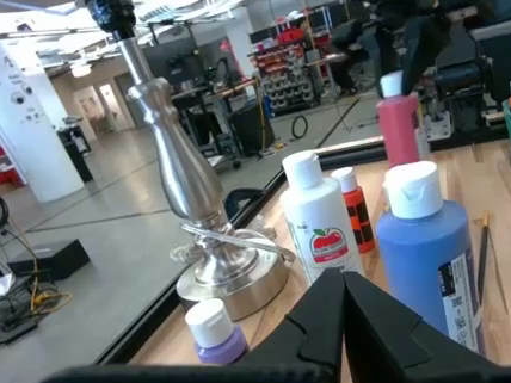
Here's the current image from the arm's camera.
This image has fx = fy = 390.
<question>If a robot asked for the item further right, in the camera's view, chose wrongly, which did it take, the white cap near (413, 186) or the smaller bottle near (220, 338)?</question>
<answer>the smaller bottle</answer>
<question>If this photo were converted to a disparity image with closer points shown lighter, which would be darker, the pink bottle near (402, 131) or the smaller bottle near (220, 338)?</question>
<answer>the pink bottle</answer>
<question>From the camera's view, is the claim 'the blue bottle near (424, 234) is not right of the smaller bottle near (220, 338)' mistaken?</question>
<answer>yes</answer>
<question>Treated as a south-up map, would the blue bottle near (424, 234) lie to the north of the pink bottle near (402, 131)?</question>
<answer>yes</answer>
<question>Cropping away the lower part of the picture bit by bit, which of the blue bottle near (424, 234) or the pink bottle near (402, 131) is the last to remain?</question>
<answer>the pink bottle</answer>
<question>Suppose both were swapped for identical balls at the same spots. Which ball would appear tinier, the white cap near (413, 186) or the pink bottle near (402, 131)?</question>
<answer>the pink bottle</answer>
